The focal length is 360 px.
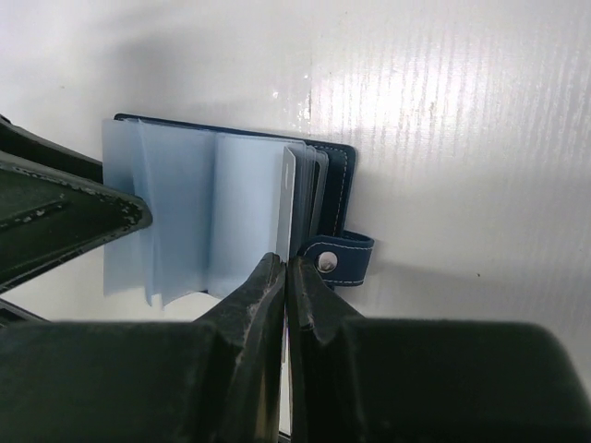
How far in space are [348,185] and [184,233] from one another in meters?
0.095

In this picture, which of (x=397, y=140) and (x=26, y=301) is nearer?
(x=397, y=140)

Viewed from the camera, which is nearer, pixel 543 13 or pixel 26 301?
pixel 543 13

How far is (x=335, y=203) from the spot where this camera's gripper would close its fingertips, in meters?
0.047

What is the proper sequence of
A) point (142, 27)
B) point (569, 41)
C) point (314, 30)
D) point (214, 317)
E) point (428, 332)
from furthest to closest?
point (142, 27)
point (314, 30)
point (569, 41)
point (214, 317)
point (428, 332)

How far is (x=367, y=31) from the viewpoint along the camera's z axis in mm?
167

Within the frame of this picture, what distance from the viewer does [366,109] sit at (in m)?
0.172

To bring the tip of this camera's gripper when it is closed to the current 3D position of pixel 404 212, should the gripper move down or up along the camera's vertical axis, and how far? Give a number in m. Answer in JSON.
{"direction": "up", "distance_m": 0.022}

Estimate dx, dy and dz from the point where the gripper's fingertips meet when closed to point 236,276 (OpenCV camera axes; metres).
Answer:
(-0.030, 0.013, 0.056)

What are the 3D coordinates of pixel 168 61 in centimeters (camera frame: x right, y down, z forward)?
(-7.7, -9.8, 22.1)

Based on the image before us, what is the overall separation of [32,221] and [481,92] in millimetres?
196

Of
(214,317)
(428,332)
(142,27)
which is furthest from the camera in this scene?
(142,27)

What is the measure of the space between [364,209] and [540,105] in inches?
3.30

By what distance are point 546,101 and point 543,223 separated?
49mm

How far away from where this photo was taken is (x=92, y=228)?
16.2cm

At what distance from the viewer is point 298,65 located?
0.184 metres

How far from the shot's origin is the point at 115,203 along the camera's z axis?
16.5 centimetres

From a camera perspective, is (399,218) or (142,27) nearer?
(399,218)

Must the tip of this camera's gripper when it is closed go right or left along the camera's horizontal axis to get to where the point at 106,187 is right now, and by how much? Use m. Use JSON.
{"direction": "left", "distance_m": 0.083}

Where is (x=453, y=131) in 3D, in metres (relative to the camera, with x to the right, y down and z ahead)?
(0.070, -0.039, 0.156)

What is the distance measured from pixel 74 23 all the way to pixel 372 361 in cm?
31.7

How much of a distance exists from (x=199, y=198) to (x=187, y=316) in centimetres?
8.7

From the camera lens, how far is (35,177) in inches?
5.78

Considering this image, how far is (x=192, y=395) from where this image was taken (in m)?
0.029

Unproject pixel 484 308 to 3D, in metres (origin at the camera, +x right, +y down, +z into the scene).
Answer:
(0.086, 0.040, 0.160)

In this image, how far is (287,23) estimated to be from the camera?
18.3 cm

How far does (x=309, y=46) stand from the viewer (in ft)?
0.590
